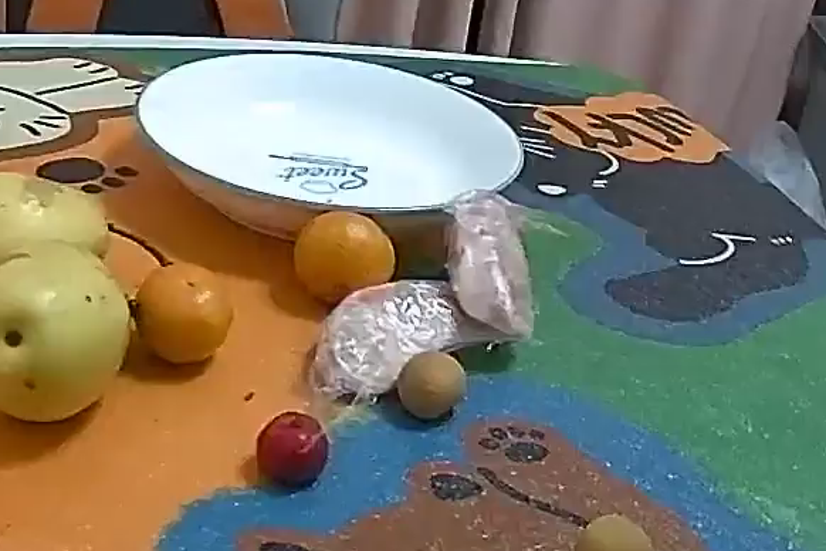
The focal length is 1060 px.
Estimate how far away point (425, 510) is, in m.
0.372
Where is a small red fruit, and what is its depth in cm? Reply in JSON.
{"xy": [288, 450], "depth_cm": 36.7}
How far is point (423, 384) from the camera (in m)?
0.408
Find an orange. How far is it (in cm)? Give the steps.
Position in the image: (344, 252)
Opposite edges: (295, 272), (385, 233)
Apparent size = sqrt((385 - 295)^2 + (272 - 233)^2) = 98 px
Real size: about 4.3 cm
Distance = focal length * real size / apparent size = 1060 * 4.3 / 98 = 46.5 cm
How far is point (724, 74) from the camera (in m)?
2.200
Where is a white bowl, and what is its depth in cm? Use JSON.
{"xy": [281, 137], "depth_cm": 60.9}
